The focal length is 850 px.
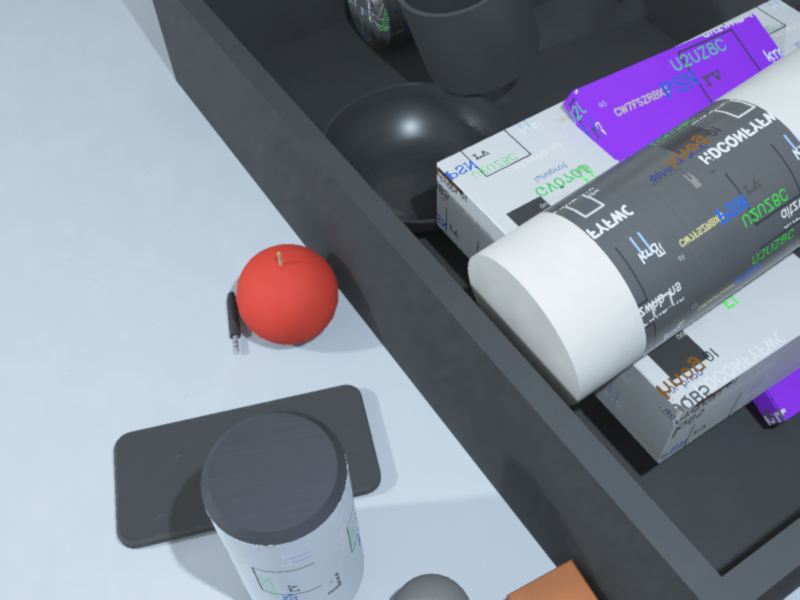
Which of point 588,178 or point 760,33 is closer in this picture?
point 588,178

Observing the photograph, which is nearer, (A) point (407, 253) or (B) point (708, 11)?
(A) point (407, 253)

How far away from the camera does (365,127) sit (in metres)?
0.661

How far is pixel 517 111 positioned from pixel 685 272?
0.341 metres

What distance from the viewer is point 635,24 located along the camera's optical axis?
30.28 inches

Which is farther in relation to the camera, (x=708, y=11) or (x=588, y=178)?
(x=708, y=11)

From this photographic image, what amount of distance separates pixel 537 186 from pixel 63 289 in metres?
0.340

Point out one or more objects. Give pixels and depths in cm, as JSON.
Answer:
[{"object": "plug", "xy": [233, 320], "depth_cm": 57.6}]

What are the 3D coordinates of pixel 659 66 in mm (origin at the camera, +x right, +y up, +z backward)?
(168, 151, -553)

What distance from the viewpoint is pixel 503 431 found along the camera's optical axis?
44.7cm

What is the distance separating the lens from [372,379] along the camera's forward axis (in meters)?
0.552

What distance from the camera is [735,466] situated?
0.504 m

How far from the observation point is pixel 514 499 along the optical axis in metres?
0.482

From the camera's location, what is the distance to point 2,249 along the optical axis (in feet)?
2.074

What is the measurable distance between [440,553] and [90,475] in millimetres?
216

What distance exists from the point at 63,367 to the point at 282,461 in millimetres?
251

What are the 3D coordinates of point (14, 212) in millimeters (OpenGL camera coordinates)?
(-296, 67, -655)

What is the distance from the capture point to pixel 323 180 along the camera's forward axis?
0.514 metres
